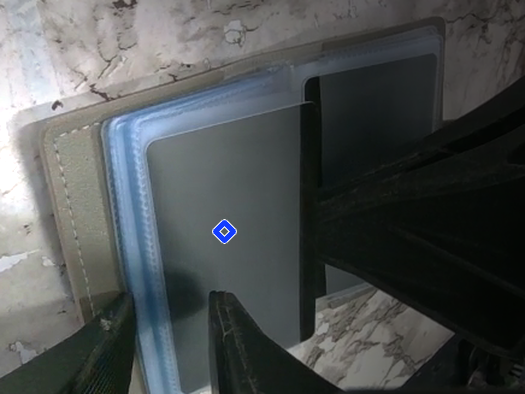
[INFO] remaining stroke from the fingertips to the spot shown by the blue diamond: 2.1 centimeters
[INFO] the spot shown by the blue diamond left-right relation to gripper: right
